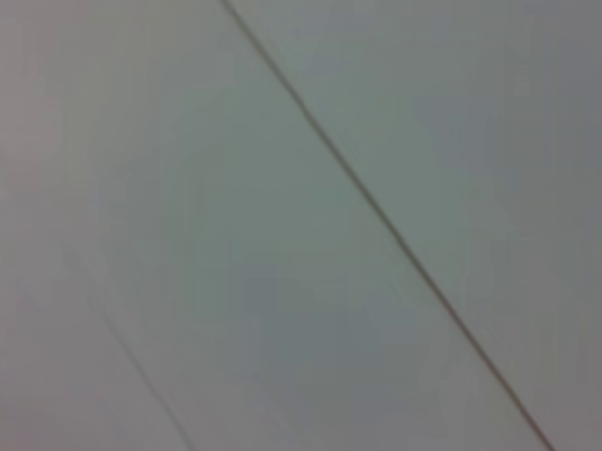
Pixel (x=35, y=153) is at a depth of 72.3 cm.
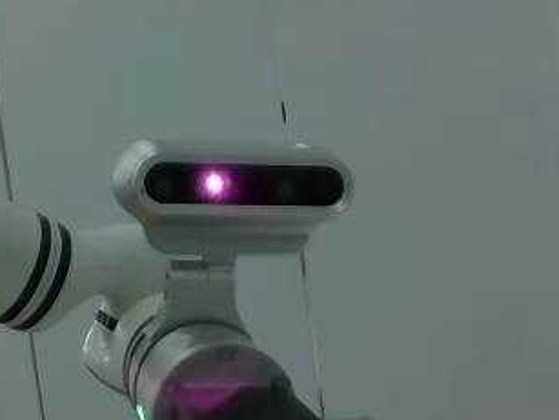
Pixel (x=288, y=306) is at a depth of 147.5 cm.
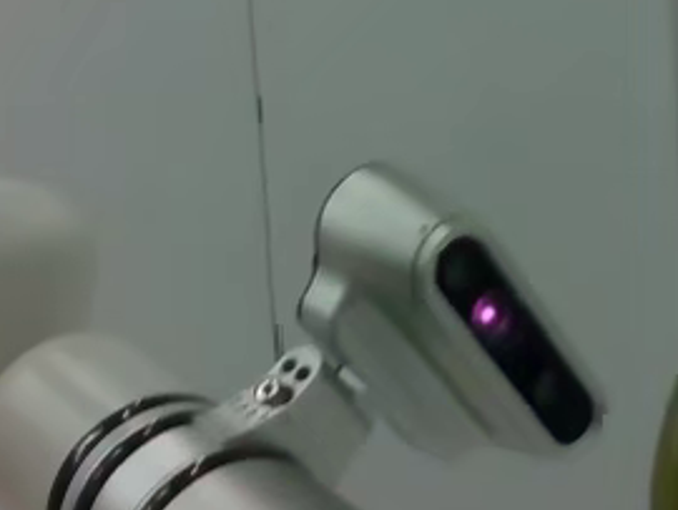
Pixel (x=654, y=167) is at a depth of 134.3 cm.
